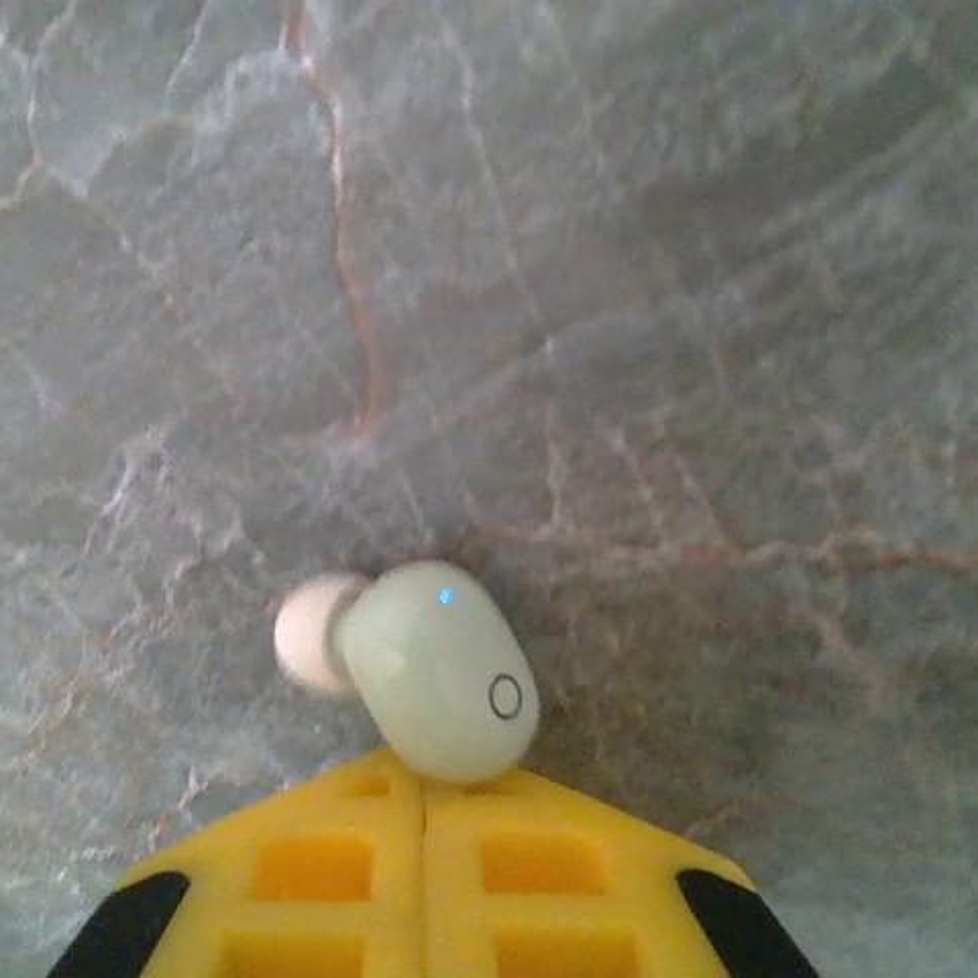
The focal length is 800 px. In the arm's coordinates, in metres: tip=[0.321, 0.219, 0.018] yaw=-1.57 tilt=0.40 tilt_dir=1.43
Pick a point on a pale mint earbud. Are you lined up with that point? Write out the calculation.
Pale mint earbud: at (416, 640)
Where the gripper would land: (433, 777)
Offset right in the picture ≈ 0.002 m
Offset up in the picture ≈ 0.026 m
Picture right, in the arm's axes = (cos(yaw), sin(yaw)) = (cos(-1.57), sin(-1.57)) = (0.001, -1.000)
Picture up, in the arm's axes = (-sin(yaw), cos(yaw)) = (1.000, 0.001)
Move = offset right × picture right + offset up × picture up = 0.002 × (0.001, -1.000) + 0.026 × (1.000, 0.001) = (0.026, -0.002) m
Target = tip + move = (0.321, 0.219) + (0.026, -0.002) = (0.347, 0.217) m
Length of the move = √(0.026² + (-0.002)²) = 0.026 m
Lined up (within 0.02 m)? 0.026 ≥ 0.02, so no
